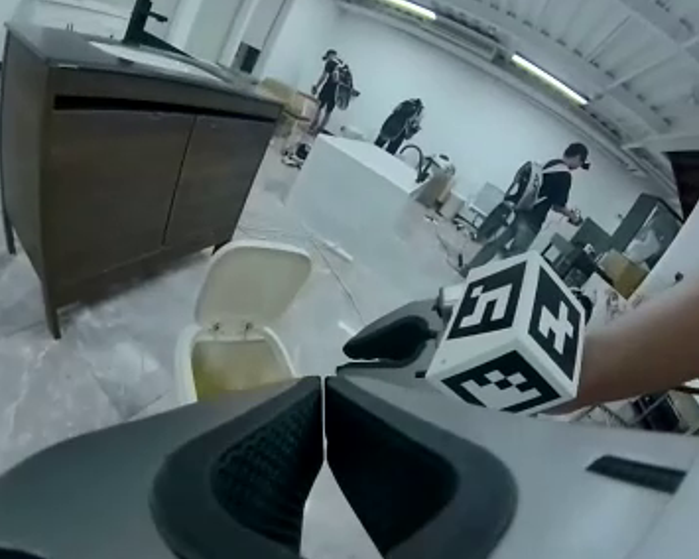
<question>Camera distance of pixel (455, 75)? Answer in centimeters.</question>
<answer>about 420.0 centimeters</answer>
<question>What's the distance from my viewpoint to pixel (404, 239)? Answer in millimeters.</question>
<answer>about 2902 millimeters</answer>
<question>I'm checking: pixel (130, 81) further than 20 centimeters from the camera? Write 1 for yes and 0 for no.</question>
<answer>1</answer>
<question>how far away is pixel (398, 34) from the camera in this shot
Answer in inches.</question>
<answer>about 164.9 inches</answer>
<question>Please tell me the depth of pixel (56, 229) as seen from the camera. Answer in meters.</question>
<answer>about 0.471 meters</answer>
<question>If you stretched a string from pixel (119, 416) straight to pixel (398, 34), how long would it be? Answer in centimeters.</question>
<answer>about 604.7 centimeters</answer>
